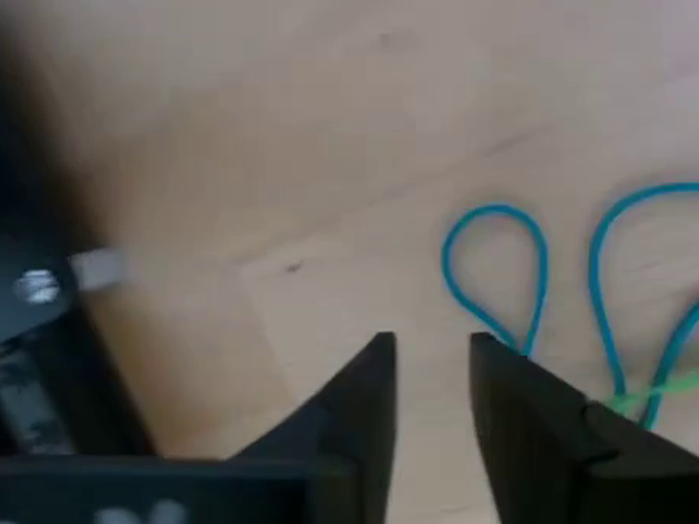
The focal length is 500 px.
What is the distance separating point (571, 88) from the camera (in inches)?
4.45

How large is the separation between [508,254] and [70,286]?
11.4cm

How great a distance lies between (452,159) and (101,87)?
0.332 feet

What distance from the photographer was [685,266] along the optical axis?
0.114 metres

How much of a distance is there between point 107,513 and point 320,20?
0.118 metres

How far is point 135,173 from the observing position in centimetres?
14.9

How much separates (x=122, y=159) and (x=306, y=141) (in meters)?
0.057

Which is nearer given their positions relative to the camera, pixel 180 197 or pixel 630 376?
pixel 630 376

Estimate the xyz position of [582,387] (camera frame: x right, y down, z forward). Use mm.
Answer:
(61, 33, 127)

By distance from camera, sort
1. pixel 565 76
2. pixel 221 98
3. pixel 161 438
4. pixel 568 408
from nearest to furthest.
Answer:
pixel 568 408, pixel 565 76, pixel 221 98, pixel 161 438

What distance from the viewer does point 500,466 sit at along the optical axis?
8.2 centimetres

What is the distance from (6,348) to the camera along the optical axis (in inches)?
5.49

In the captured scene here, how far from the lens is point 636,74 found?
0.109 metres

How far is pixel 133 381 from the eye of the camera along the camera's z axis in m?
0.165

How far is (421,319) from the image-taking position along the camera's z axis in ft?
0.443

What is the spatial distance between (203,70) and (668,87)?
114 mm

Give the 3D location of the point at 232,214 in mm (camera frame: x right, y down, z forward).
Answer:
(-33, -14, 143)

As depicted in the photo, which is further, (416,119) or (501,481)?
(416,119)

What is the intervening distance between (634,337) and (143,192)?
140 mm

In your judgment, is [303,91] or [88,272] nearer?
[303,91]

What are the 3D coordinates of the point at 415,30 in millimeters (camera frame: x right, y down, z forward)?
(16, -55, 119)

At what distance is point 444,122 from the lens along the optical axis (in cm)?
12.2

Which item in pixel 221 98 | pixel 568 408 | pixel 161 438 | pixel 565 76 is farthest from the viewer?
pixel 161 438
